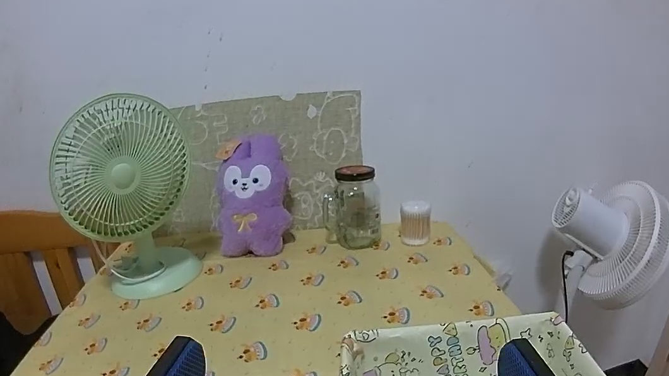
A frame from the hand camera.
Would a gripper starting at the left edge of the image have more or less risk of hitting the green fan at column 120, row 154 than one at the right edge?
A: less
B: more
B

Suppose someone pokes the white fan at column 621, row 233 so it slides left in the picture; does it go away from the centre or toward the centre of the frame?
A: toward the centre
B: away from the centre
A

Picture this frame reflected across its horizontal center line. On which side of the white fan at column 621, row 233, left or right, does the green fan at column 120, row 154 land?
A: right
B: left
B

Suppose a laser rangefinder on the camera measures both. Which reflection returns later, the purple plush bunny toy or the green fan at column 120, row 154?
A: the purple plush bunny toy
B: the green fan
A

